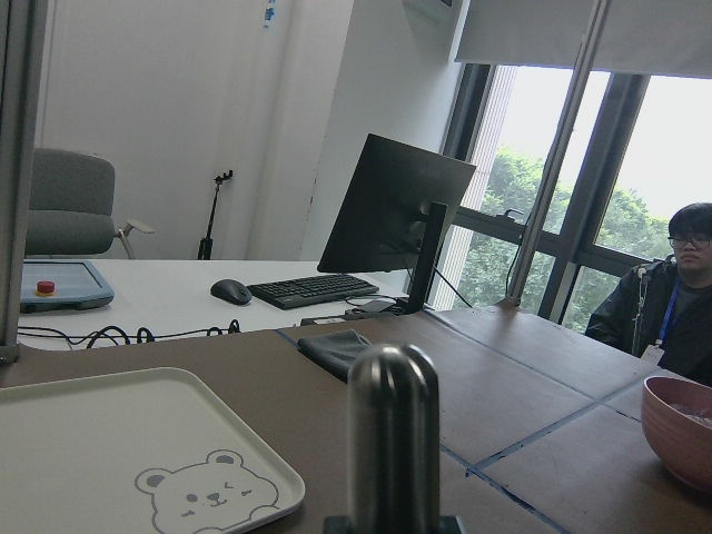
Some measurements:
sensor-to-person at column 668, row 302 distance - 1.840 meters.
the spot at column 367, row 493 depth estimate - 0.107 meters.
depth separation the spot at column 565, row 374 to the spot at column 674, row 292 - 0.855 meters.
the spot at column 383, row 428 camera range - 0.108 meters.
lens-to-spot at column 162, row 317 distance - 1.054 meters.
